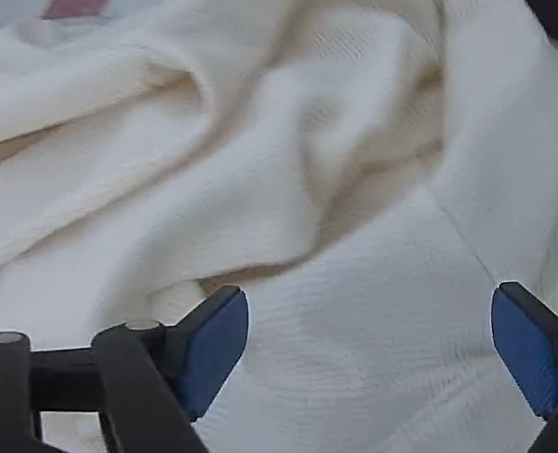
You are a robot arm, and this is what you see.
Please tell me the depth of the spot at (x=258, y=216) as seen from the camera. Tell me briefly.
Answer: I'd estimate 20.1 cm.
Quick one: depth of the spot at (x=187, y=56)? Tell me briefly.
Answer: Its depth is about 20.9 cm.
For my depth test, please say which of the spot at (x=263, y=60) and the spot at (x=161, y=385) is the farther object. Tell me briefly.
Answer: My answer is the spot at (x=263, y=60).
If I'm looking through this camera, how far away is the spot at (x=95, y=19)? Tell me briefly.
Answer: Roughly 40.4 cm from the viewpoint.
I need to know which is nearer the camera, the spot at (x=2, y=251) or the spot at (x=34, y=12). Tell me briefly.
Answer: That's the spot at (x=2, y=251).
